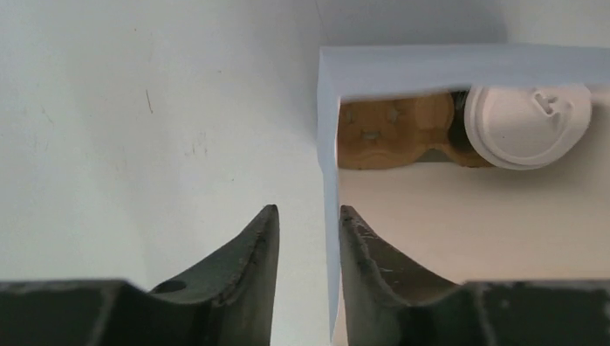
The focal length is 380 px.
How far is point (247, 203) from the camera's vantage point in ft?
1.399

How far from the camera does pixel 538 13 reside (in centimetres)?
38.7

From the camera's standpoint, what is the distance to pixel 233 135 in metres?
0.415

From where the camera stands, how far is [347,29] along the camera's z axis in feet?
1.295

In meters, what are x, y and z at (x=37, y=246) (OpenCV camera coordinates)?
(-0.313, 0.086, 0.442)

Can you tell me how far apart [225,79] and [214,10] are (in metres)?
0.072

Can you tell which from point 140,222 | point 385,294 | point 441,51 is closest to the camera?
point 385,294

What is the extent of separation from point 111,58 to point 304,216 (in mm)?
272

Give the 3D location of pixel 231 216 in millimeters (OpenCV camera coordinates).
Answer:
(-83, 49, 429)

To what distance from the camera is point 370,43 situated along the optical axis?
1.300ft

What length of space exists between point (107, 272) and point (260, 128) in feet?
0.814

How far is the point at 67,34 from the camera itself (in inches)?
15.89

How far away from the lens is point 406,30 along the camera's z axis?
1.290 feet

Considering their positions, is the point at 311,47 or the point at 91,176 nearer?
the point at 311,47

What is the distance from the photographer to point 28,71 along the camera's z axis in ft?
1.348

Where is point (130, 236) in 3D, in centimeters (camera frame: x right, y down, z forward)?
(-20.2, 7.3, 43.6)

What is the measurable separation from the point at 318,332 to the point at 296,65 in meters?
0.310

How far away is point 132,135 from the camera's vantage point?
16.47 inches

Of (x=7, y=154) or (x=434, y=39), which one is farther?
(x=7, y=154)

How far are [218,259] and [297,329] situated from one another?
39.2 centimetres

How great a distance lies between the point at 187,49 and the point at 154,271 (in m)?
0.256

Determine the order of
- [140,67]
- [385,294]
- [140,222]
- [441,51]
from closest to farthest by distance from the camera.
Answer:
1. [385,294]
2. [441,51]
3. [140,67]
4. [140,222]
